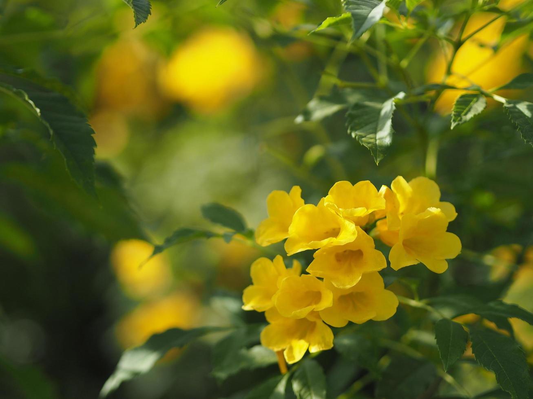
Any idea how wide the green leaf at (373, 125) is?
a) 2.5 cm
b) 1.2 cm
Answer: a) 2.5 cm
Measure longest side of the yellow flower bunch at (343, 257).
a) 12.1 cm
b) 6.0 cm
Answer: a) 12.1 cm
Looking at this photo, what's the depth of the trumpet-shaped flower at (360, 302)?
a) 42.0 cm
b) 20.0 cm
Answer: a) 42.0 cm
